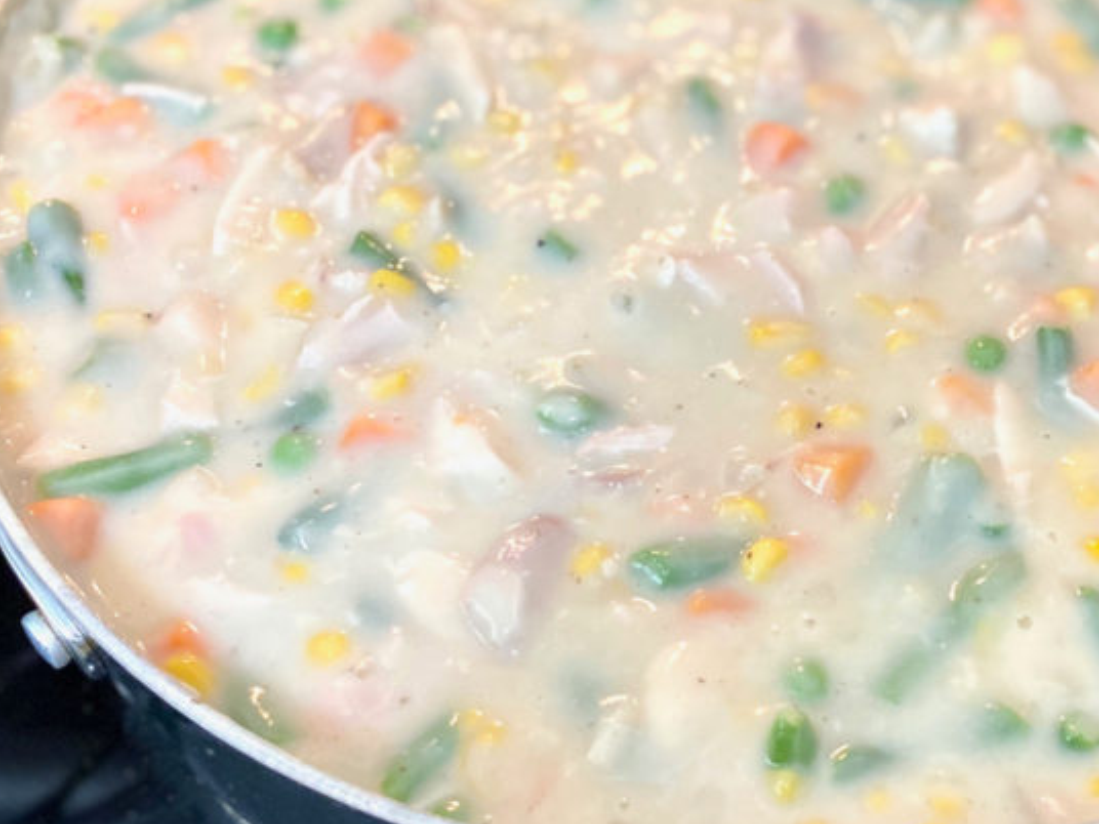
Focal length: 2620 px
[request] Length of the green bean near x=130, y=468?
(1) 5 cm
(2) 3 cm
[reply] (2)
[request] What depth would a depth sensor at the camera report for the green bean near x=130, y=468?
(1) 44 cm
(2) 86 cm
(3) 170 cm
(4) 336 cm
[reply] (1)
